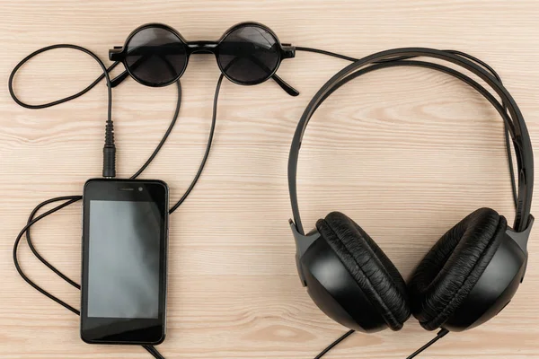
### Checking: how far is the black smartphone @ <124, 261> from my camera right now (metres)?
0.599 m.

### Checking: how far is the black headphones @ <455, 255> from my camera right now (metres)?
0.529 m.

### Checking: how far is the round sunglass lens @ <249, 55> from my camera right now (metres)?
0.584 m.

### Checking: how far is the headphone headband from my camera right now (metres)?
0.533 m.

